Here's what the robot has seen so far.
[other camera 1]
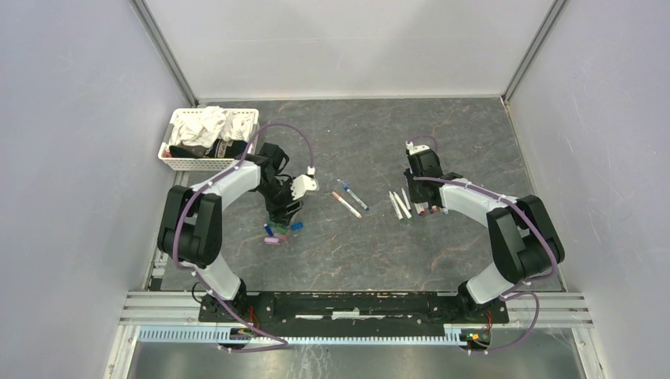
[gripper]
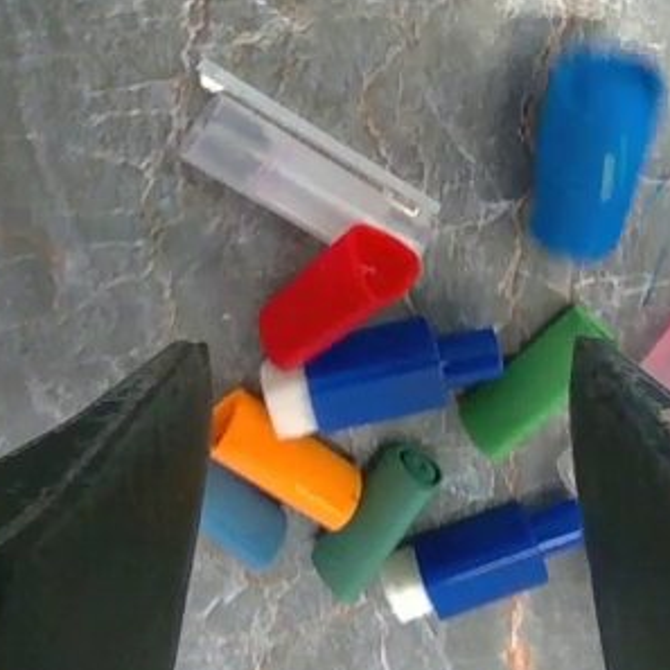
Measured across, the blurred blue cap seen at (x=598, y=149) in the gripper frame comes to 0.6 inches.
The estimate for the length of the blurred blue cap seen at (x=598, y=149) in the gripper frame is 1.3 inches.
